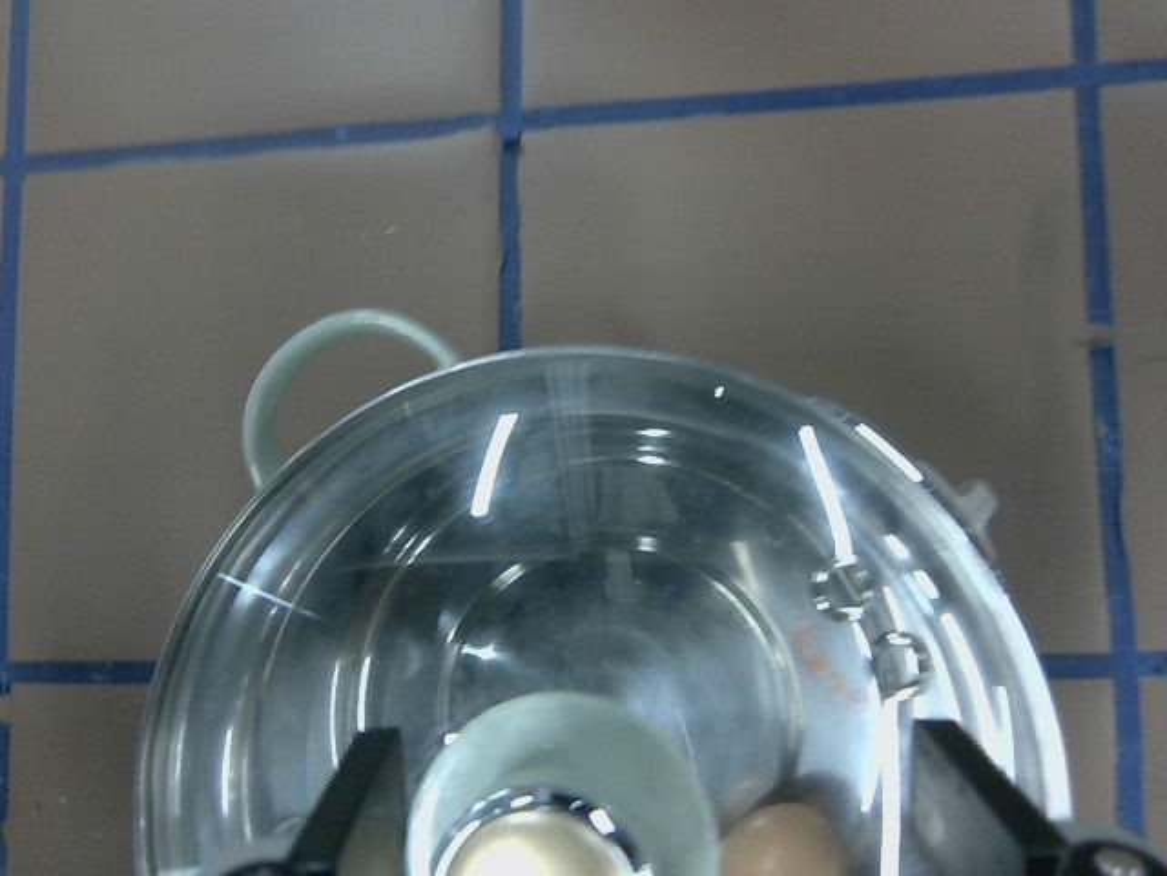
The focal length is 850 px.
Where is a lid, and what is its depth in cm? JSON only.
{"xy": [670, 537], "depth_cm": 29.8}
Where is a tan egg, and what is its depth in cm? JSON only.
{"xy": [779, 840], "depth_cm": 29.1}
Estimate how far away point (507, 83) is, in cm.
38.0
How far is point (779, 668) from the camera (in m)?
0.298
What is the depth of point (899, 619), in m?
0.239
